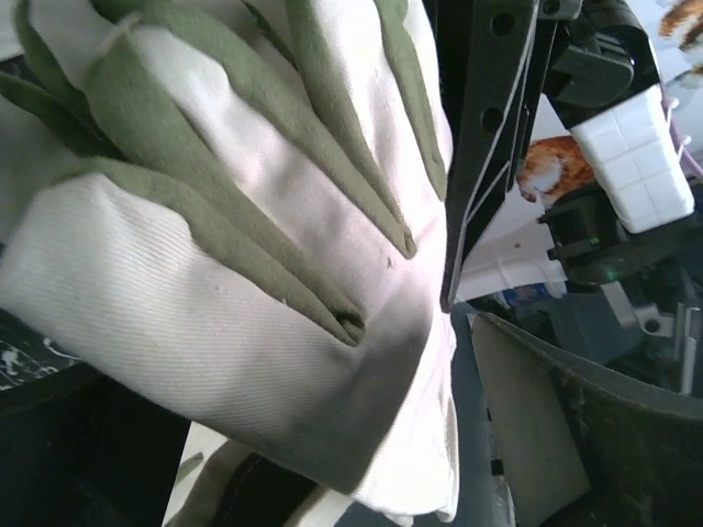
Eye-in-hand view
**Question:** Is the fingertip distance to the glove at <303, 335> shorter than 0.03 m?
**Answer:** No.

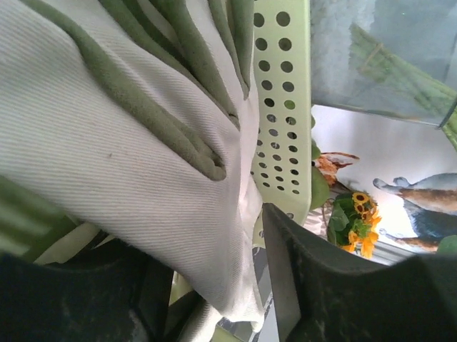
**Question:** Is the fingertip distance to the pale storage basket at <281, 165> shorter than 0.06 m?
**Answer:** No.

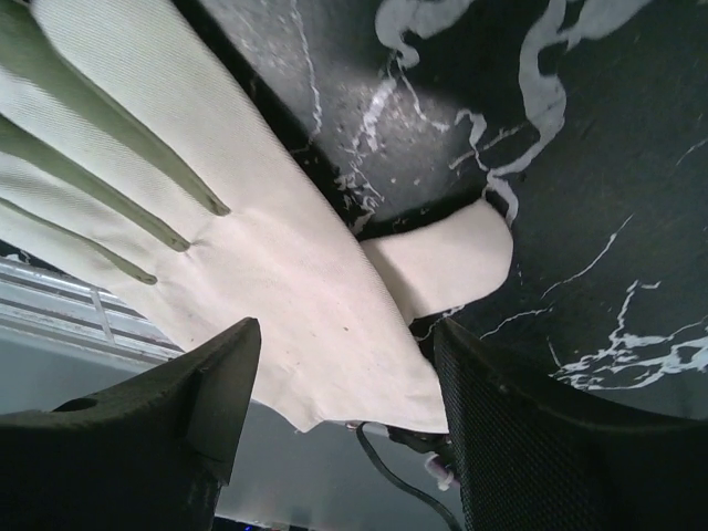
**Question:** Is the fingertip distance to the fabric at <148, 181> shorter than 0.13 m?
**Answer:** Yes.

